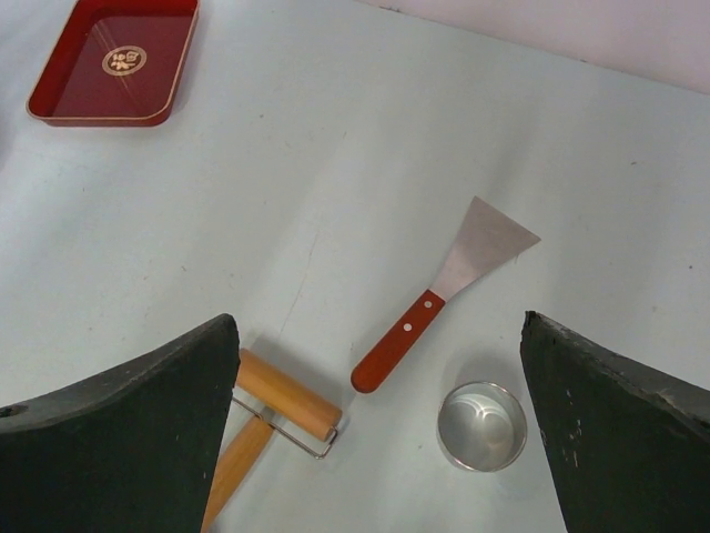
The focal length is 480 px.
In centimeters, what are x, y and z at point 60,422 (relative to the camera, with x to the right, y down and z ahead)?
(-4.2, 2.2, 7.0)

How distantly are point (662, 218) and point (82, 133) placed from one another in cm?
66.1

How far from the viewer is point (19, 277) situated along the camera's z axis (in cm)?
48.9

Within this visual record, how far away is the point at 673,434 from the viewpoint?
0.228 feet

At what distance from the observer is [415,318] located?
432mm

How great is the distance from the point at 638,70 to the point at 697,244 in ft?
0.852

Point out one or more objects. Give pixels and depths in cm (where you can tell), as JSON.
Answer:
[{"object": "red-handled scraper", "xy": [445, 291], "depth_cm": 45.8}, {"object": "wooden roller", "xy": [279, 400], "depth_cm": 39.2}, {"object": "small metal ring cutter", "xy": [482, 426]}]

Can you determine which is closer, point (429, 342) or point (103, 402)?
point (103, 402)

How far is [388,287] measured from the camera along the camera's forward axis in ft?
1.524

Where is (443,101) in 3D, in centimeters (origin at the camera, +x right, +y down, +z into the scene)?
(10.8, -20.1, 57.7)

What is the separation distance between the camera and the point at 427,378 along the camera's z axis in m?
0.422

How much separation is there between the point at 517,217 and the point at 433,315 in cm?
15.2

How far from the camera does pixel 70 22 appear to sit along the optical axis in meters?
0.643

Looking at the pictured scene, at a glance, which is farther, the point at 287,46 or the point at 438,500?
the point at 287,46

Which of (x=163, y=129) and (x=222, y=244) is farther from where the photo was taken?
(x=163, y=129)

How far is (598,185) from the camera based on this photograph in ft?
1.671

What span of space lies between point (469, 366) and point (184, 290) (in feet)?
0.923

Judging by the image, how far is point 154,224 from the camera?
1.673 ft
